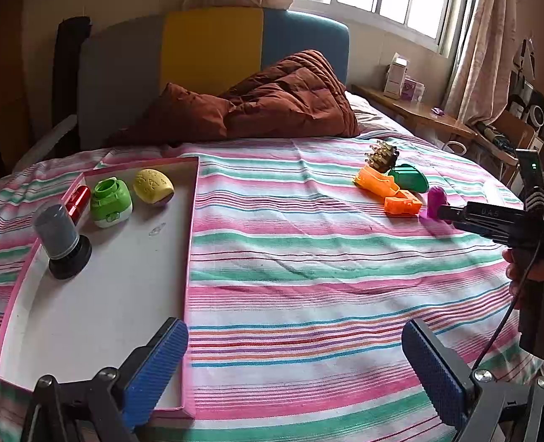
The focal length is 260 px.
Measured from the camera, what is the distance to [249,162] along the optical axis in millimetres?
399

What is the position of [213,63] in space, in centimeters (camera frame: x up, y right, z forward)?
(58.9, -22.9, 81.6)

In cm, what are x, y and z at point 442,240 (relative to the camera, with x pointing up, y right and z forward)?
(-2.3, 23.4, 29.8)

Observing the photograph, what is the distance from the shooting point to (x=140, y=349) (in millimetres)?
81

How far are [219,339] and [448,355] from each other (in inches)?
6.00

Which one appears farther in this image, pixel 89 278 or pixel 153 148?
pixel 153 148

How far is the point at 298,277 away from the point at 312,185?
0.165 meters

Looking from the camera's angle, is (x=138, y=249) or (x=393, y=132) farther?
(x=393, y=132)

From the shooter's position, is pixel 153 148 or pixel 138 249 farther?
pixel 153 148

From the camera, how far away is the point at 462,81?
3.698ft

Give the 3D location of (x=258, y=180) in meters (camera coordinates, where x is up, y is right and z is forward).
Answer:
(0.057, -0.019, 0.359)

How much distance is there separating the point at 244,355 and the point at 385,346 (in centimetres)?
11.3

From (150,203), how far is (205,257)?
103mm

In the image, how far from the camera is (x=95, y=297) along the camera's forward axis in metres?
0.185

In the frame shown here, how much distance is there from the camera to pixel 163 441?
10.8 centimetres

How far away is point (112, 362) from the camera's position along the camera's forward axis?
0.145 m

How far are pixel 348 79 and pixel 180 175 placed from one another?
4.142ft

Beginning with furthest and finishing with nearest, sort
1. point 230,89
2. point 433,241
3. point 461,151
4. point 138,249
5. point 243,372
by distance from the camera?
1. point 461,151
2. point 230,89
3. point 433,241
4. point 138,249
5. point 243,372

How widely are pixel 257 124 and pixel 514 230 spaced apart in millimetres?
427

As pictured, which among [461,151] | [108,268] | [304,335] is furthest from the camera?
[461,151]

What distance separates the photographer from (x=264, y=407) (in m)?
0.135

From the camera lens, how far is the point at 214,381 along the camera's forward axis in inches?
5.77

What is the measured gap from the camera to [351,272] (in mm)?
240
